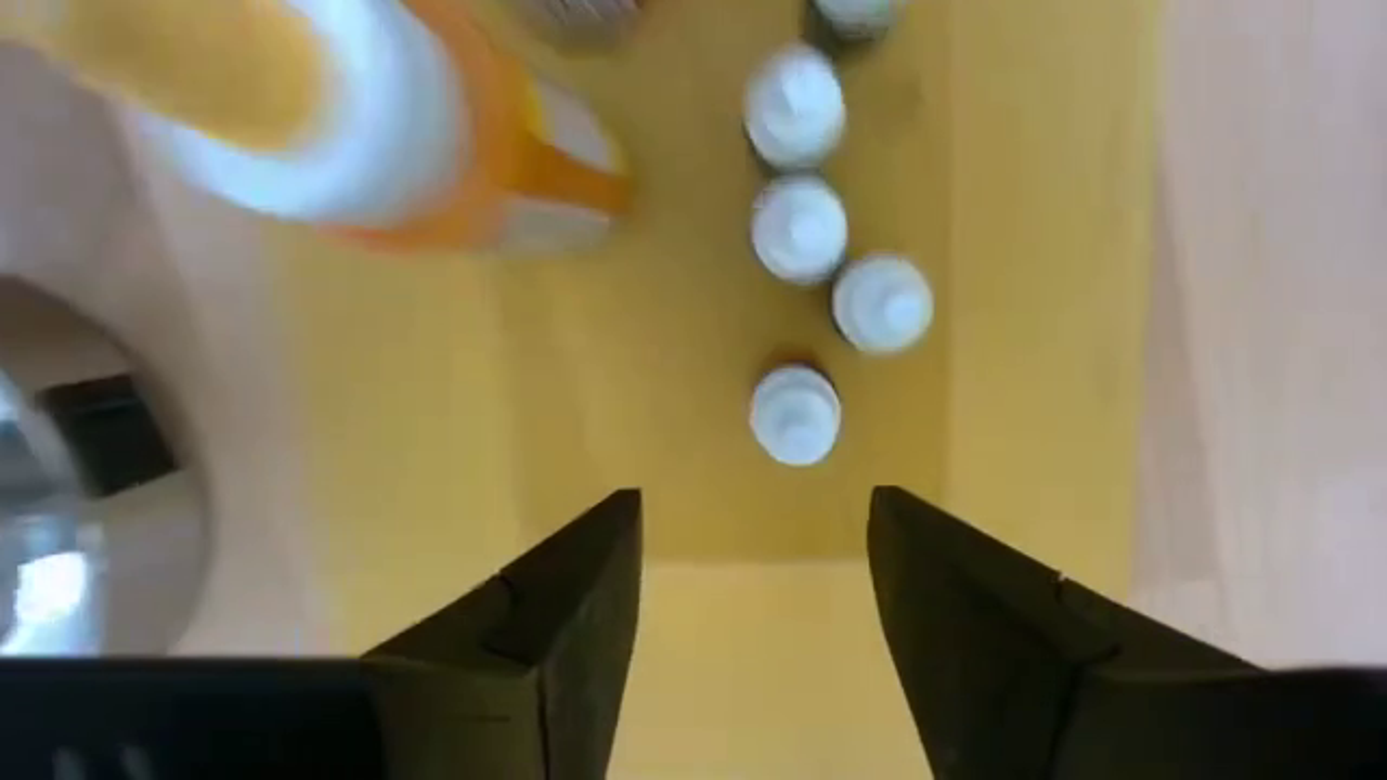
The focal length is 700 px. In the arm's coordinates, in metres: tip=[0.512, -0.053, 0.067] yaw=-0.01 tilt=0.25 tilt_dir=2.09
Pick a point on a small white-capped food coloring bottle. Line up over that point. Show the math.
Small white-capped food coloring bottle: at (796, 412)
Spot straight below the gripper: (773, 458)
Error right in the image ~ 0.005 m
Error up in the image ~ 0.010 m
Image right, in the arm's axes = (cos(yaw), sin(yaw)) = (cos(-0.01), sin(-0.01)) = (1.000, -0.010)
Image up, in the arm's axes = (-sin(yaw), cos(yaw)) = (0.010, 1.000)
Move = error right * image right + error up * image up = 0.005 * (1.000, -0.010) + 0.010 * (0.010, 1.000) = (0.005, 0.010) m
Goal = tip + move = (0.512, -0.053) + (0.005, 0.010) = (0.517, -0.043) m
Length of the move = sqrt(0.005**2 + 0.010**2) = 0.011 m
Already lined up (within 0.02 m)? 0.011 < 0.02, so yes
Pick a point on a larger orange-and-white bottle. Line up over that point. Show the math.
Larger orange-and-white bottle: at (369, 120)
Spot straight below the gripper: (773, 458)
Error right in the image ~ -0.040 m
Error up in the image ~ 0.053 m
Image right, in the arm's axes = (cos(yaw), sin(yaw)) = (cos(-0.01), sin(-0.01)) = (1.000, -0.010)
Image up, in the arm's axes = (-sin(yaw), cos(yaw)) = (0.010, 1.000)
Move = error right * image right + error up * image up = -0.040 * (1.000, -0.010) + 0.053 * (0.010, 1.000) = (-0.039, 0.053) m
Goal = tip + move = (0.512, -0.053) + (-0.039, 0.053) = (0.473, 0.000) m
Length of the move = sqrt((-0.039)**2 + 0.053**2) = 0.066 m
Already lined up (within 0.02 m)? 0.066 >= 0.02, so no
